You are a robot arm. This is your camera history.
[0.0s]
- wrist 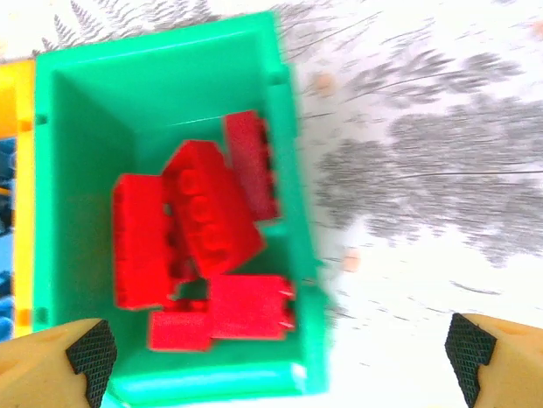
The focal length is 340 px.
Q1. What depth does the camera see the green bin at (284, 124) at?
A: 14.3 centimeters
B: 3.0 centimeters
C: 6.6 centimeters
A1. A

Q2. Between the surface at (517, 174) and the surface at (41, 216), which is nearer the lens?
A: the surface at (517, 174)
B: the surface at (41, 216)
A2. B

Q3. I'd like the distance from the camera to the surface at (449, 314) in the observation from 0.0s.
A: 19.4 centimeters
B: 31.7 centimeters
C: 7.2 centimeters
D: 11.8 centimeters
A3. A

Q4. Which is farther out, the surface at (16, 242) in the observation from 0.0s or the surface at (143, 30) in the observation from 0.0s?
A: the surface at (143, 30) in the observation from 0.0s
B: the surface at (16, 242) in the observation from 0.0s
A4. A

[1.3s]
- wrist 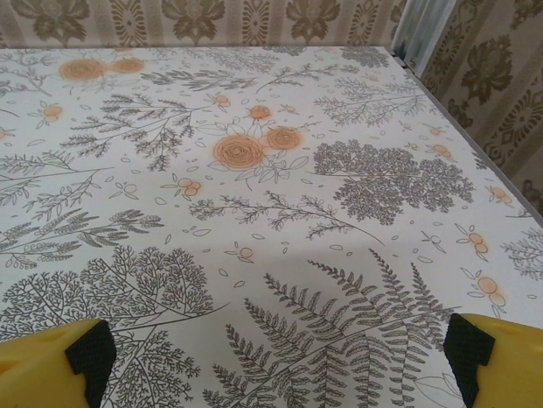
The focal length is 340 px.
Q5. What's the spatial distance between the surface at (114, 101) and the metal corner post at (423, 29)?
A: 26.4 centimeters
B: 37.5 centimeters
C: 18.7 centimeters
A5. B

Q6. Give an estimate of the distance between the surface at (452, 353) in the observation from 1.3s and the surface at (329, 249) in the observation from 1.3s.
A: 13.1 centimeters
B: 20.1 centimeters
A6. A

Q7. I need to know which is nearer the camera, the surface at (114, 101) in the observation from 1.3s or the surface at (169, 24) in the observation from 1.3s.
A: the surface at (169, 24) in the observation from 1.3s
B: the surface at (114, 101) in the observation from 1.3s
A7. B

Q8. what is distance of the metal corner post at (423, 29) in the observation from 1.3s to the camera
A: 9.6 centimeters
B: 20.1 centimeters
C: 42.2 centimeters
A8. C

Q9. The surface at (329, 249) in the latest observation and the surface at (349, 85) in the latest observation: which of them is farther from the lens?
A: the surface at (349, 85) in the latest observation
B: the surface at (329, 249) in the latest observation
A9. A

